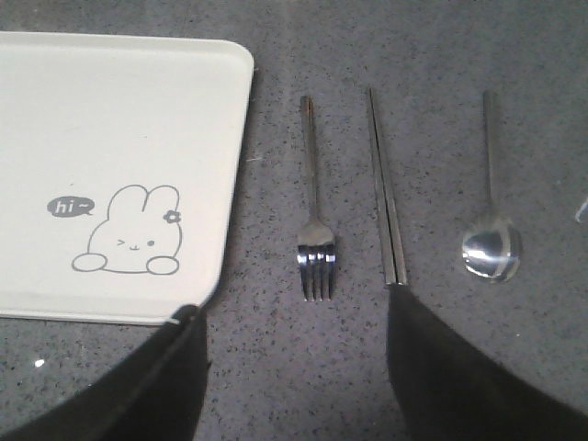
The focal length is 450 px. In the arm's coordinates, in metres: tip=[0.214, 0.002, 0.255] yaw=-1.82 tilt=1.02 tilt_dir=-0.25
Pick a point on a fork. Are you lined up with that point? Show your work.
Fork: at (315, 236)
Where the gripper would land if it went straight down: below the picture
Offset right in the picture ≈ 0.010 m
Offset up in the picture ≈ 0.121 m
Picture right, in the arm's axes = (cos(yaw), sin(yaw)) = (cos(-1.82), sin(-1.82)) = (-0.247, -0.969)
Picture up, in the arm's axes = (-sin(yaw), cos(yaw)) = (0.969, -0.247)
Move = offset right · picture right + offset up · picture up = 0.010 · (-0.247, -0.969) + 0.121 · (0.969, -0.247) = (0.115, -0.040) m
Target = tip + move = (0.214, 0.002) + (0.115, -0.040) = (0.329, -0.038) m
Distance to move = √(0.115² + (-0.040)²) = 0.122 m
Lined up (within 0.02 m)? 0.122 ≥ 0.02, so no
